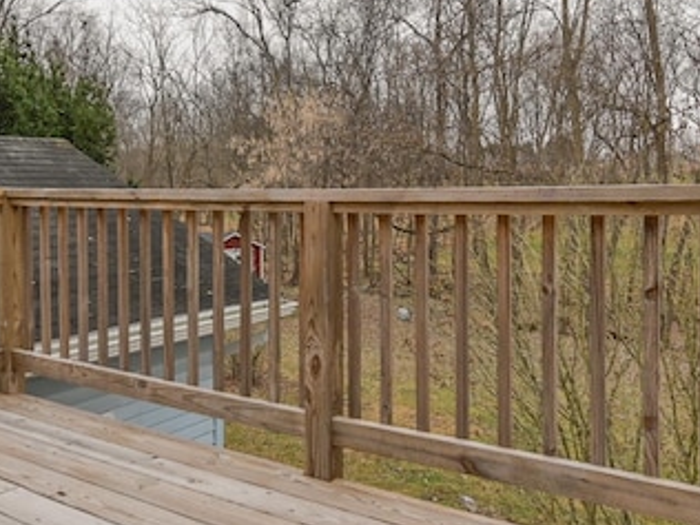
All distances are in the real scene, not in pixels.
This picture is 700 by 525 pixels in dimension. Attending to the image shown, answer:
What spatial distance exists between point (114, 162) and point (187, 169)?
1.88m

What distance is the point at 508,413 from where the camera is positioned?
7.85ft

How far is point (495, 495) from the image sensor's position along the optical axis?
5337 millimetres

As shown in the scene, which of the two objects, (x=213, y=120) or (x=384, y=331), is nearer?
(x=384, y=331)

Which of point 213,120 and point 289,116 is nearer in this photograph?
point 289,116

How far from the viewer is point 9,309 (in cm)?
363

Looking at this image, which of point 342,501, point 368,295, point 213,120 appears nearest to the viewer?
point 342,501

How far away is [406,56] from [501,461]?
1037cm

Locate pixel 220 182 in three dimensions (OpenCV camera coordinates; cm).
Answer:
(-225, -137, 1418)

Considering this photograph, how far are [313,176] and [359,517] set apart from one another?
963 centimetres

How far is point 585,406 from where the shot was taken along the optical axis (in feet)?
13.0

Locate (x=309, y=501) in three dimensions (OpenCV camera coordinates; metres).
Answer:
(-0.13, 0.72, 2.46)

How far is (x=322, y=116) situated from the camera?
38.4 feet

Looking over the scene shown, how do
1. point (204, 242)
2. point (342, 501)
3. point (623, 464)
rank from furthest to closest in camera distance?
point (204, 242) → point (623, 464) → point (342, 501)

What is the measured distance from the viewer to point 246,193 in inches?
106

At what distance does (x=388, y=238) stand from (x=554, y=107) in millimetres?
8921

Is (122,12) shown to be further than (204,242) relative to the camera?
Yes

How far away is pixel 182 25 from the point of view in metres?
14.6

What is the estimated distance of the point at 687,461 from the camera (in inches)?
143

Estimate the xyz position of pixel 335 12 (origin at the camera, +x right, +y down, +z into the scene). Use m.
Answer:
(-0.26, -3.81, 12.90)

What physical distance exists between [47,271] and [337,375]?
1608 mm

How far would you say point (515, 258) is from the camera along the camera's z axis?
13.8ft

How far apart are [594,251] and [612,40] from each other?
9.00m
